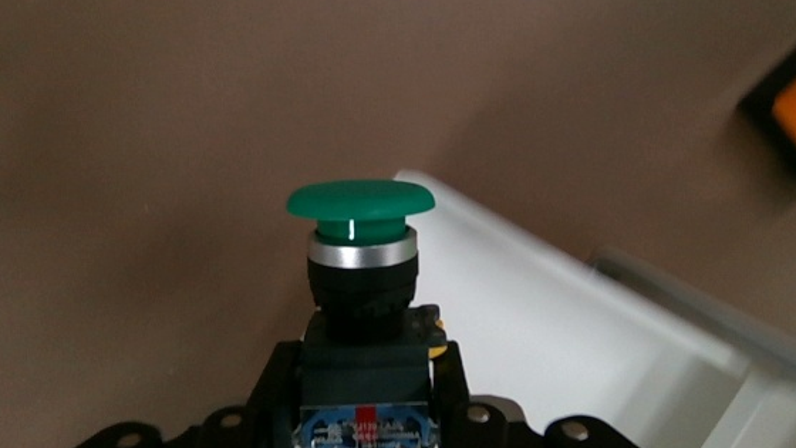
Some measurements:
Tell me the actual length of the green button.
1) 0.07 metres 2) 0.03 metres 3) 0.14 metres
2) 0.03 metres
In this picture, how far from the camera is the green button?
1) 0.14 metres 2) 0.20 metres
1) 0.14 metres
